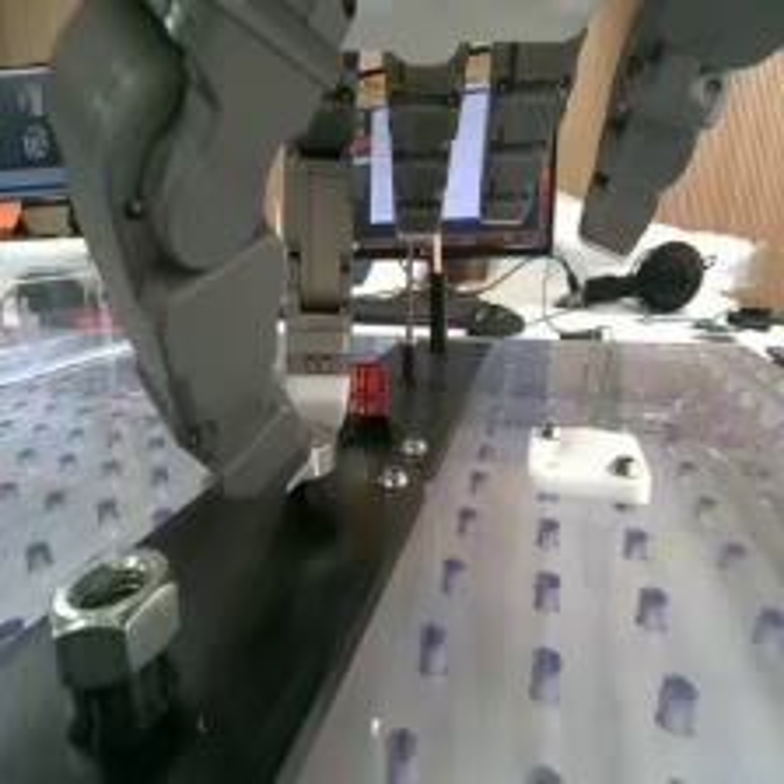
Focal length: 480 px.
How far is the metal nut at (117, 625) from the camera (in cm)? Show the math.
Physical size ≈ 2.0 cm
Edges: (104, 559), (127, 676)
Size in the image = √((127 - 104)² + (676 - 559)²) = 119 px
Depth = focal length × physical size / size in the image = 480 × 2.0 / 119 = 8.1 cm
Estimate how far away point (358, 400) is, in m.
0.199
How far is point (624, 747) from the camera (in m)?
0.083
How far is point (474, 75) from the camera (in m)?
0.960
